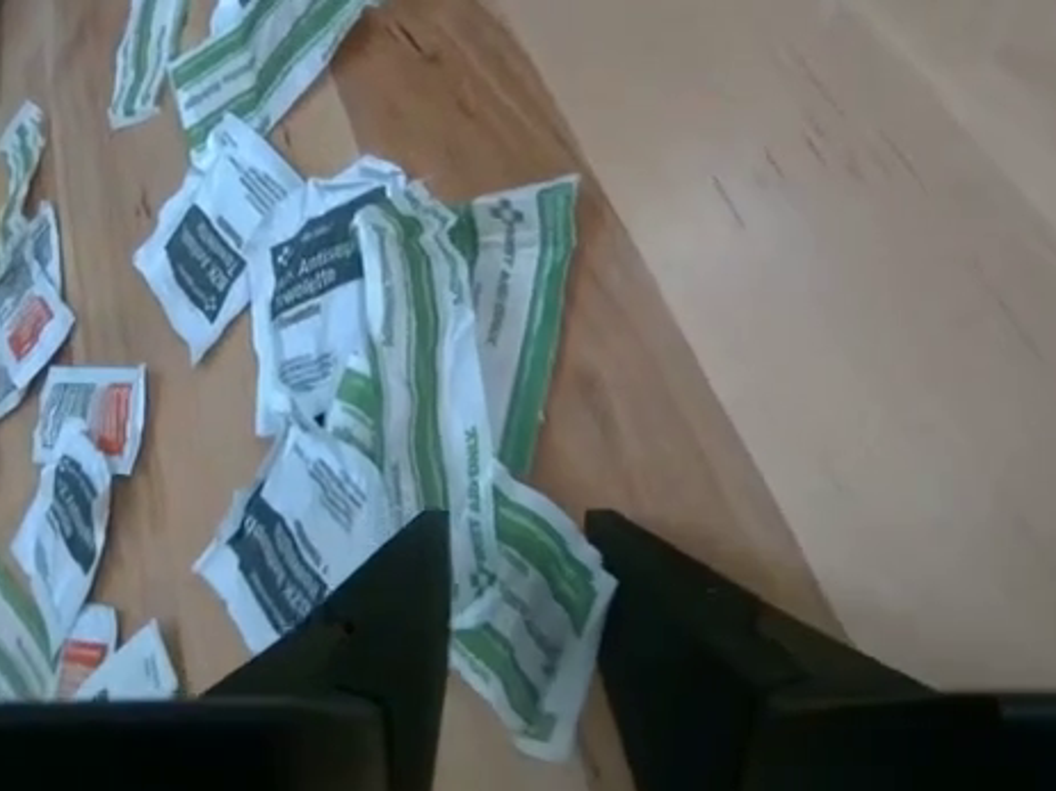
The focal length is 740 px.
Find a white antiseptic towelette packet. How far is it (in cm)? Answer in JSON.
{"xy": [242, 178], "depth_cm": 19.3}
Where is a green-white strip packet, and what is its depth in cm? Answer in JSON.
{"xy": [131, 67], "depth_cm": 25.1}
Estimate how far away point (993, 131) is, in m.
0.09
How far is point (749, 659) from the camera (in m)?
0.06
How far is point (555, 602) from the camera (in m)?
0.11
